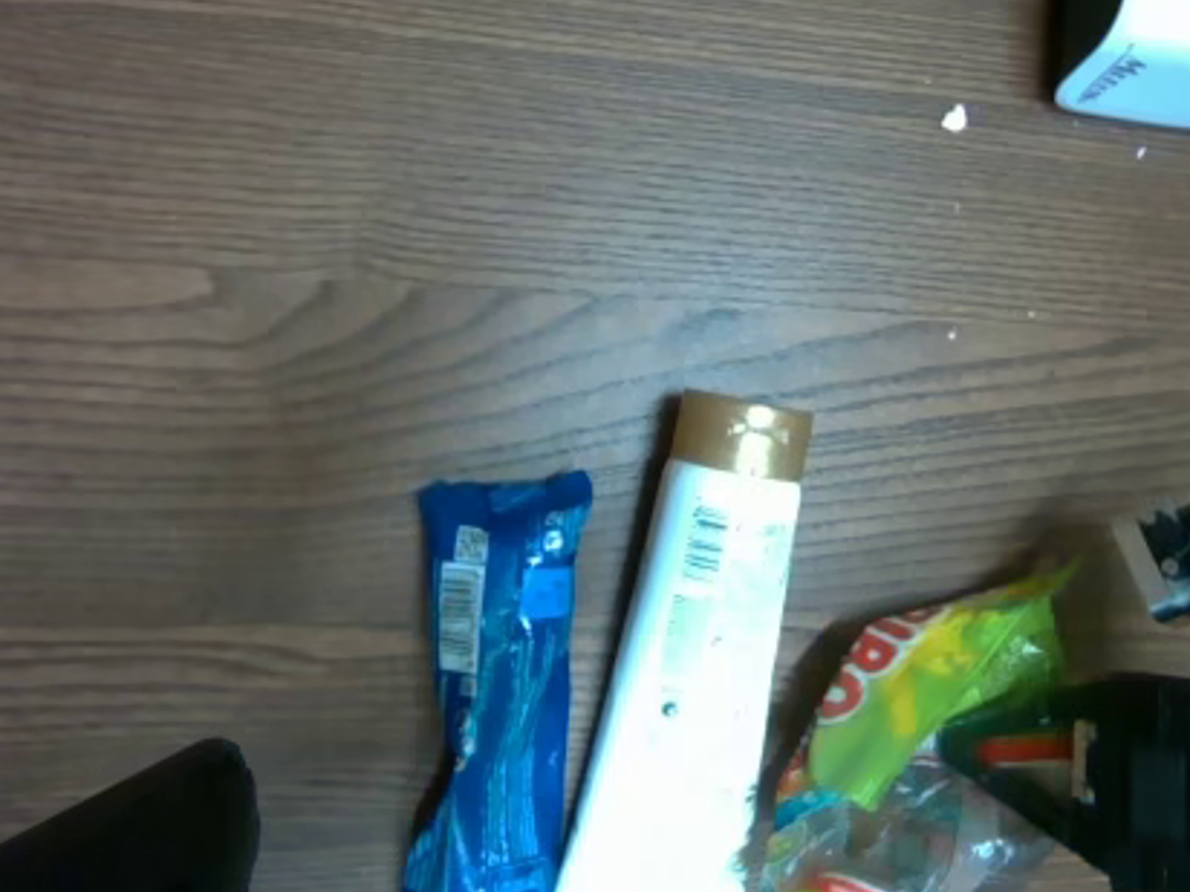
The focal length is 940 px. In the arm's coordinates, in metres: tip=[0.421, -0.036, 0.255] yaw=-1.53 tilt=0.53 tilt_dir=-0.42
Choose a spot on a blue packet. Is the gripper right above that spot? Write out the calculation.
Blue packet: pixel (504, 529)
Where the gripper would land: (562, 570)
Offset right in the image ≈ -0.018 m
Offset up in the image ≈ 0.014 m
Image right, in the arm's axes = (cos(yaw), sin(yaw)) = (cos(-1.53), sin(-1.53)) = (0.041, -0.999)
Image up, in the arm's axes = (-sin(yaw), cos(yaw)) = (0.999, 0.041)
Move = offset right × image right + offset up × image up = -0.018 × (0.041, -0.999) + 0.014 × (0.999, 0.041) = (0.013, 0.019) m
New position = tip + move = (0.421, -0.036) + (0.013, 0.019) = (0.434, -0.017) m
Distance to move = √(0.013² + 0.019²) = 0.023 m
Lined up (within 0.02 m)? 0.023 ≥ 0.02, so no
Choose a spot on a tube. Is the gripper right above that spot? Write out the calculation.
Tube: pixel (651, 881)
Where the gripper would land: (562, 570)
Offset right in the image ≈ 0.035 m
Offset up in the image ≈ -0.117 m
Image right, in the arm's axes = (cos(yaw), sin(yaw)) = (cos(-1.53), sin(-1.53)) = (0.041, -0.999)
Image up, in the arm's axes = (-sin(yaw), cos(yaw)) = (0.999, 0.041)
Move = offset right × image right + offset up × image up = 0.035 × (0.041, -0.999) + (-0.117) × (0.999, 0.041) = (-0.115, -0.040) m
New position = tip + move = (0.421, -0.036) + (-0.115, -0.040) = (0.306, -0.076) m
Distance to move = √((-0.115)² + (-0.040)²) = 0.122 m
Lined up (within 0.02 m)? 0.122 ≥ 0.02, so no
